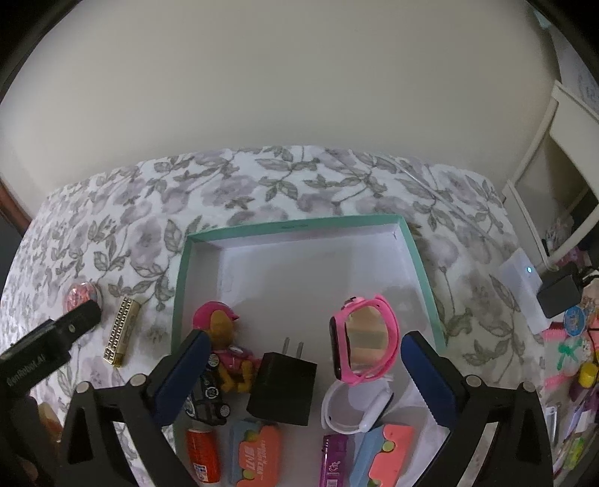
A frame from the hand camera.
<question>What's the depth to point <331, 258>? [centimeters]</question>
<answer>About 23.2 centimeters.</answer>
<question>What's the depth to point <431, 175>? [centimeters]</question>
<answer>About 30.6 centimeters.</answer>
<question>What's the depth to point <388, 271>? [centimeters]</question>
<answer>About 22.4 centimeters.</answer>
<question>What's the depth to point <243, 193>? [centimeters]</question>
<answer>About 28.5 centimeters.</answer>
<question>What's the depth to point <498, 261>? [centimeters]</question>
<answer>About 22.9 centimeters.</answer>
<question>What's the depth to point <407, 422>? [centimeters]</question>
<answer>About 15.2 centimeters.</answer>
